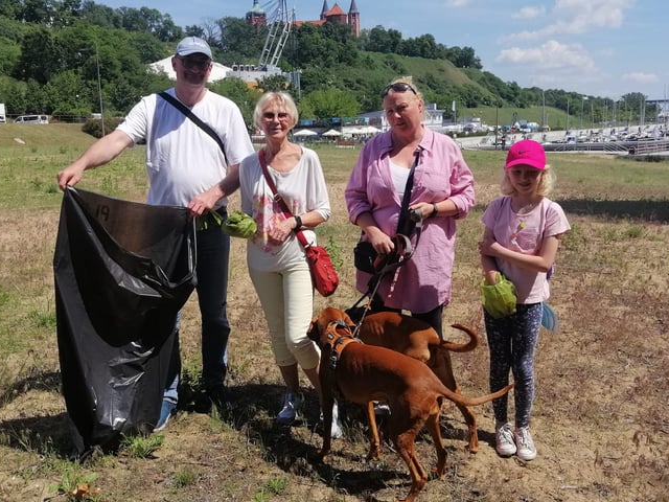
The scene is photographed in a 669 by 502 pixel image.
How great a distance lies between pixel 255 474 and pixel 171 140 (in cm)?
211

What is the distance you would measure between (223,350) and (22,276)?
17.0 feet

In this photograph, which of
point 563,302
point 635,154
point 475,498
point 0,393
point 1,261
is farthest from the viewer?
point 635,154

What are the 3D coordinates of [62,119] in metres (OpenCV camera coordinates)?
(-31.60, -15.23, 71.72)

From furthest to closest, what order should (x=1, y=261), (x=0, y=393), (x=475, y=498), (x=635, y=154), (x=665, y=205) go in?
(x=635, y=154)
(x=665, y=205)
(x=1, y=261)
(x=0, y=393)
(x=475, y=498)

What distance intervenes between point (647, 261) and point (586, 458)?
6.07 m

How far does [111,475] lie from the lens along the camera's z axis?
3.67m

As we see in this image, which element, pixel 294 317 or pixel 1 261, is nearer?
pixel 294 317

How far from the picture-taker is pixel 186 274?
4002 mm

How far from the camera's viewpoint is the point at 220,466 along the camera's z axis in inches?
150

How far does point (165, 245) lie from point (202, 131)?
0.77 meters

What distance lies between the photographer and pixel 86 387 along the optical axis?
3.70 m

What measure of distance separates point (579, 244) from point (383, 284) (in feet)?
25.1

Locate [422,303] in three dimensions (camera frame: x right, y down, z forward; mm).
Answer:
(539, 324, 3921)

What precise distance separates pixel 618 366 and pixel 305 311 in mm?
3029

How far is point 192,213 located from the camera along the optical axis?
12.8ft

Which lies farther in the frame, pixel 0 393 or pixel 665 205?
pixel 665 205

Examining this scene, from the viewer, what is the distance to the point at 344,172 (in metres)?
26.5

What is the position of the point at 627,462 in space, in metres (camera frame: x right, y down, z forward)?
(1.78, 1.29, 3.96)

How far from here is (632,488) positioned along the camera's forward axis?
3670 millimetres

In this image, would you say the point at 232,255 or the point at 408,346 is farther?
the point at 232,255

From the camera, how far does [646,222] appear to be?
12864 mm

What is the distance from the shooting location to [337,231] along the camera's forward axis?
11.9 metres
